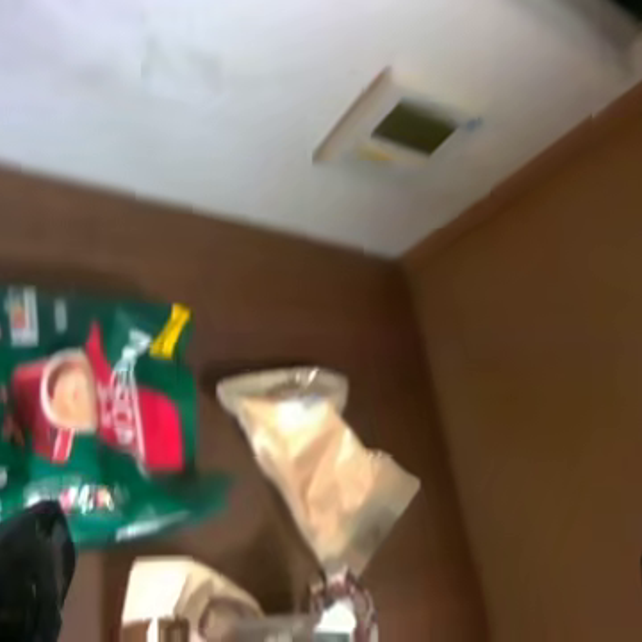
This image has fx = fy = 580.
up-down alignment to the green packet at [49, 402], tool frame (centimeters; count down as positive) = 13.9
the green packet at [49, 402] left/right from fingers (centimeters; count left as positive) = 20.9
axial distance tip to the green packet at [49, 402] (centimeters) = 25.4
